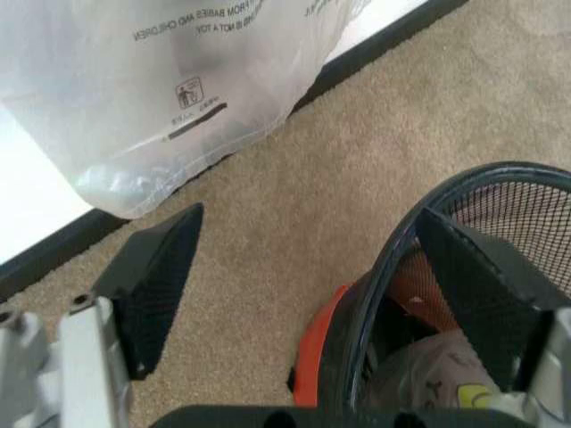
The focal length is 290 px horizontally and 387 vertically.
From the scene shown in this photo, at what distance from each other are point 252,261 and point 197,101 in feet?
0.82

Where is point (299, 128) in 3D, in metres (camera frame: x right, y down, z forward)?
(0.023, -0.101, 0.452)

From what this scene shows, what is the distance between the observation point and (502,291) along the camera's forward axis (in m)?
0.08

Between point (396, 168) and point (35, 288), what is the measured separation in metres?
0.51

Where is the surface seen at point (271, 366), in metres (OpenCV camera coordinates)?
(-0.017, 0.146, 0.372)

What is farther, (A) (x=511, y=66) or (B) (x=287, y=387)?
(A) (x=511, y=66)

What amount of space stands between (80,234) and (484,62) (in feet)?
2.25

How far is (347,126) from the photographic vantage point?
1.522 feet

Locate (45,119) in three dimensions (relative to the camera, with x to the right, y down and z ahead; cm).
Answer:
(-11.0, -3.3, 13.1)

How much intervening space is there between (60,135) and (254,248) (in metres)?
0.28

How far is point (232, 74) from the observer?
175 millimetres

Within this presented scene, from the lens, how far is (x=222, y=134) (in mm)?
197

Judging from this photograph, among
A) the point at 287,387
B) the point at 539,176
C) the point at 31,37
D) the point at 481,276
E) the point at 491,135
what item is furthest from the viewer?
the point at 491,135

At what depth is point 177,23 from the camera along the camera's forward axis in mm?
135

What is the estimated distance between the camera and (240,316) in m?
0.38

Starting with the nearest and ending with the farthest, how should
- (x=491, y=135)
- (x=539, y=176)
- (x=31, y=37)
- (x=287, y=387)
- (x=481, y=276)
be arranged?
(x=481, y=276) → (x=31, y=37) → (x=539, y=176) → (x=287, y=387) → (x=491, y=135)

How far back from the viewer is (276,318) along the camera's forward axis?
38.6 centimetres

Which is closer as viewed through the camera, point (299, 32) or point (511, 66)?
point (299, 32)

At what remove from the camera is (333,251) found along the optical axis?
0.41 metres

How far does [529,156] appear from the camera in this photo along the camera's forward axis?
1.633 feet

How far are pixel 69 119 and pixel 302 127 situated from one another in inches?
13.74

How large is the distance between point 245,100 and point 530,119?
0.57 metres

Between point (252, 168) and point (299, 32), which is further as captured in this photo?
point (252, 168)
